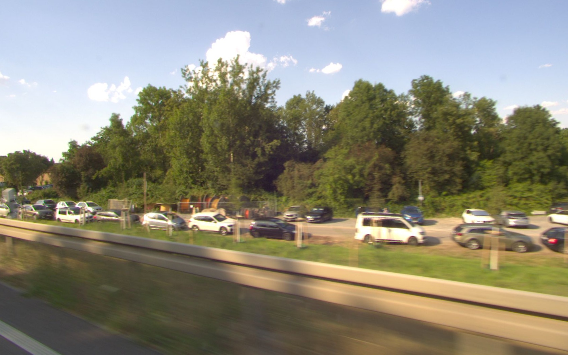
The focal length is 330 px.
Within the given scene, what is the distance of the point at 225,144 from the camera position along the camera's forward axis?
43531 mm

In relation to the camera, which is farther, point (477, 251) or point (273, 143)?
point (273, 143)

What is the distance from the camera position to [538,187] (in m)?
40.4

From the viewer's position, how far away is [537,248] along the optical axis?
72.1ft

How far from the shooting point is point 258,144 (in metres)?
46.3

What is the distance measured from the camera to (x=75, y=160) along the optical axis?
52743mm

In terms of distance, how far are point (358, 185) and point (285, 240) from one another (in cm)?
1675

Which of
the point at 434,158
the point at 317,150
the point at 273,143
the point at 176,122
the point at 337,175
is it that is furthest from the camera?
the point at 317,150

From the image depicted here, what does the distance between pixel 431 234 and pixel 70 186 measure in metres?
49.4

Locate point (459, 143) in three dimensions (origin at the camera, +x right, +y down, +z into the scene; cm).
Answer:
(2284, -423, 4290)

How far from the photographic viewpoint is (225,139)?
43575 mm

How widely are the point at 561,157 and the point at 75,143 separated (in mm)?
76355

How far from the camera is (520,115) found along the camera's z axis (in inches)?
1664

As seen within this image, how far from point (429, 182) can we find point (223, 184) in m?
25.7

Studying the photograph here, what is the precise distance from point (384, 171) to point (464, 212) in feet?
32.7

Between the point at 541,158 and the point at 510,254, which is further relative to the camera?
the point at 541,158

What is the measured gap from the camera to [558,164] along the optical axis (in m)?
40.4

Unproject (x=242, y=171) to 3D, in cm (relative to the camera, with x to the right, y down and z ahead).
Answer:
(-532, -71, 4260)

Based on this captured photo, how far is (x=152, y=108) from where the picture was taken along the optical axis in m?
60.9

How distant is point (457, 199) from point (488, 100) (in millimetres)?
18410

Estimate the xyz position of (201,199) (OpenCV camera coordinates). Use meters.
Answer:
(-10.70, 2.73, 43.48)

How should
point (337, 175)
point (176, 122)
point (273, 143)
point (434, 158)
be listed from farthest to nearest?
point (273, 143) > point (176, 122) > point (434, 158) > point (337, 175)

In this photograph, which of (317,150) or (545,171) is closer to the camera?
(545,171)
